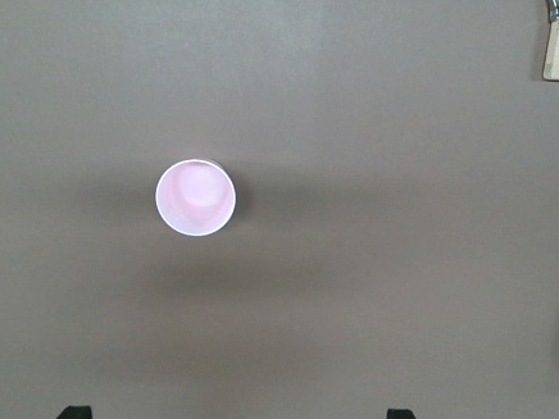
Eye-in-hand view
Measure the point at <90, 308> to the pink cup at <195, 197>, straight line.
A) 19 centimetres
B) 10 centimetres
A
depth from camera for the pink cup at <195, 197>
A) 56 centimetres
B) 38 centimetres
A
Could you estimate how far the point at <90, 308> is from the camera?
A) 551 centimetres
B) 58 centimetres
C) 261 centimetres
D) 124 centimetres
B
